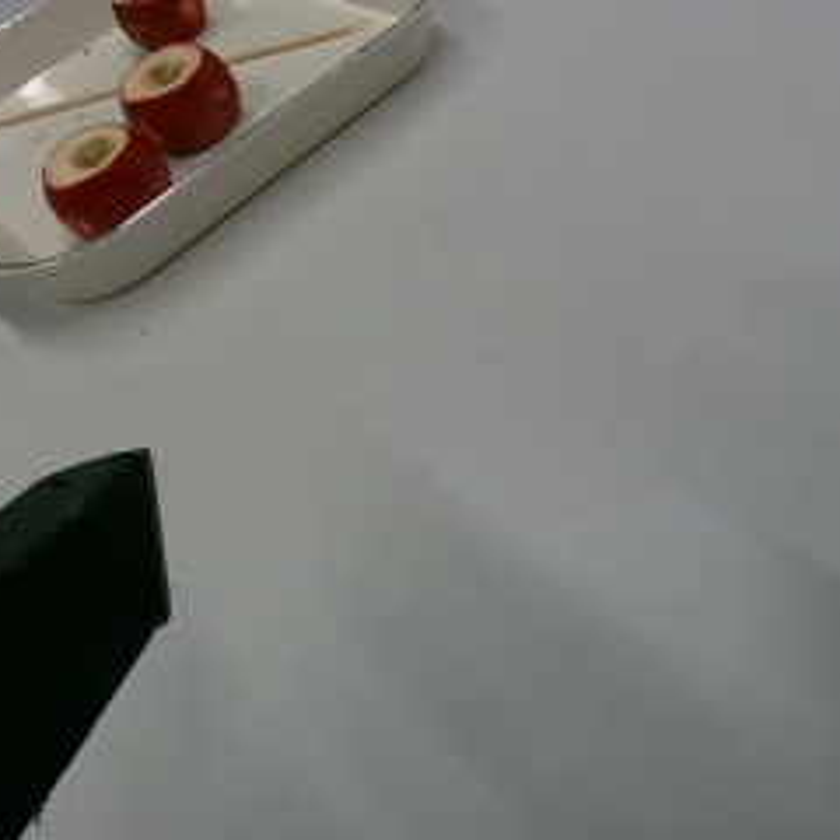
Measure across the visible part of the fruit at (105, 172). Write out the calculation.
Actual size ~ 3.0 cm
Endpoints: (51, 209), (153, 141)
Apparent size = sqrt((153 - 51)**2 + (209 - 141)**2) = 123 px
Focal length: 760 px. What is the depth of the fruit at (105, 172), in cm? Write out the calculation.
Depth = focal length * actual size / apparent size = 760 * 3.0 / 123 = 18.5 cm
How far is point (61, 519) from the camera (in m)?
0.070
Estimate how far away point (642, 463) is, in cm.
13.0
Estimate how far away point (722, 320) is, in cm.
14.4
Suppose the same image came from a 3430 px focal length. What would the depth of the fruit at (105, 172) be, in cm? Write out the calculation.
Depth = focal length * actual size / apparent size = 3430 * 3.0 / 123 = 83.7 cm
